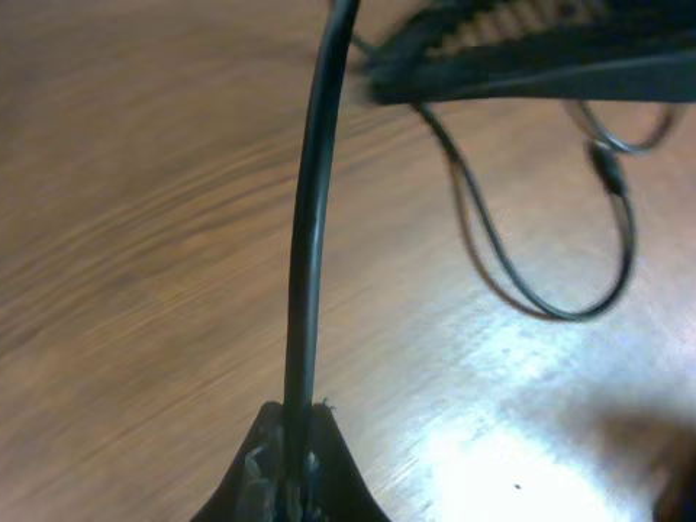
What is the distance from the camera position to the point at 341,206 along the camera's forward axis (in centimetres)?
28.8

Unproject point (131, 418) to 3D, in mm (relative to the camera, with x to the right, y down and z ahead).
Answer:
(-106, 77, 220)

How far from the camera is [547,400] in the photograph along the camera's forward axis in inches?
12.74

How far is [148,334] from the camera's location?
0.756ft

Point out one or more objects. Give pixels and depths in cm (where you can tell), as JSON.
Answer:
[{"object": "tabletop", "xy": [57, 218], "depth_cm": 22.3}, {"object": "thin black cable", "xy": [311, 218]}]

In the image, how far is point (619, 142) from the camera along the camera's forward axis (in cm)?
39.8

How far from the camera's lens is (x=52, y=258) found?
21.8 cm

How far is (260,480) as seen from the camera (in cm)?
6.3

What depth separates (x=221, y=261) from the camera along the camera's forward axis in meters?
0.252

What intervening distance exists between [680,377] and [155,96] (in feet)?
1.380

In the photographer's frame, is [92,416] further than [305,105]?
No

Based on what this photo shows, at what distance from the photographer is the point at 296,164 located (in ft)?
0.922

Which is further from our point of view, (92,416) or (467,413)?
(467,413)

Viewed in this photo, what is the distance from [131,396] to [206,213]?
10.2 centimetres

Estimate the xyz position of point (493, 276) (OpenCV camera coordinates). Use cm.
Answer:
(9.6, 1.0, 32.5)

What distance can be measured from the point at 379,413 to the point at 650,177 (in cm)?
31.0

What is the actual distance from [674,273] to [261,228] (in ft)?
1.110
